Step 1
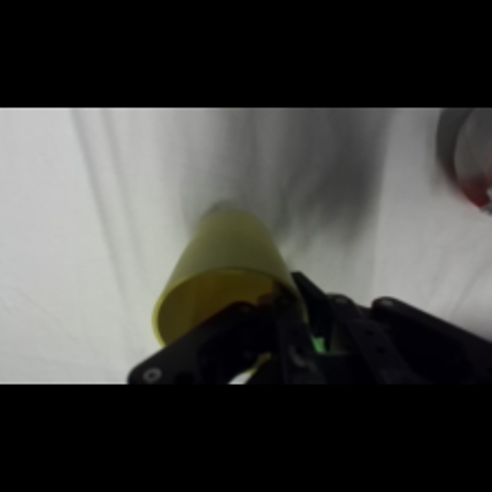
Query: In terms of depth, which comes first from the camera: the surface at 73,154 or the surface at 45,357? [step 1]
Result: Closer: the surface at 73,154
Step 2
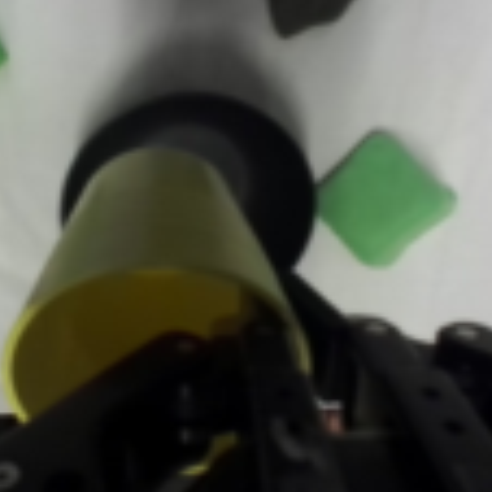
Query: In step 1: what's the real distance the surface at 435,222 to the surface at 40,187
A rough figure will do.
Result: I'd say 308mm.
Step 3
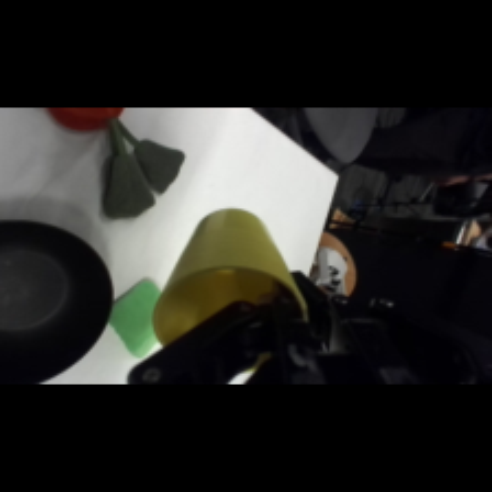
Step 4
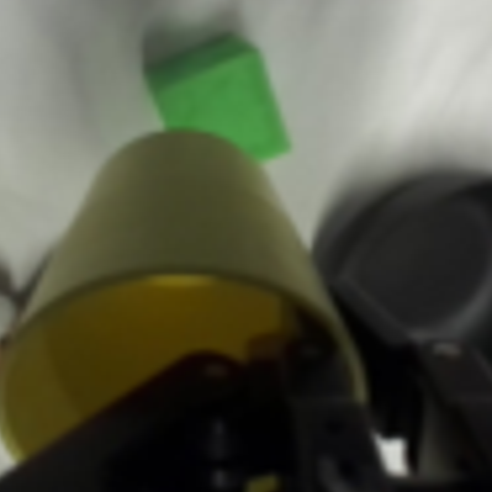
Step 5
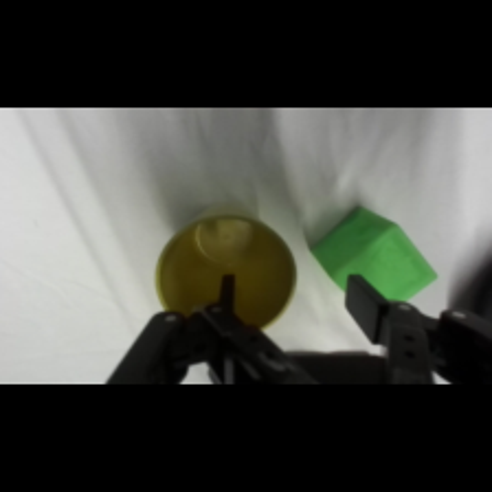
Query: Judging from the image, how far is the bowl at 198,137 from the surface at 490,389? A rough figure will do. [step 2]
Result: Close to 306mm.
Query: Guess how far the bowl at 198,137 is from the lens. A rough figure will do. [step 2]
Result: It's roughly 387mm from the lens.
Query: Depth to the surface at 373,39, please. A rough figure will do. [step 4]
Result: It's roughly 368mm from the lens.
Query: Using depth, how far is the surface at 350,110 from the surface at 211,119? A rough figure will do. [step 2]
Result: It's about 107mm.
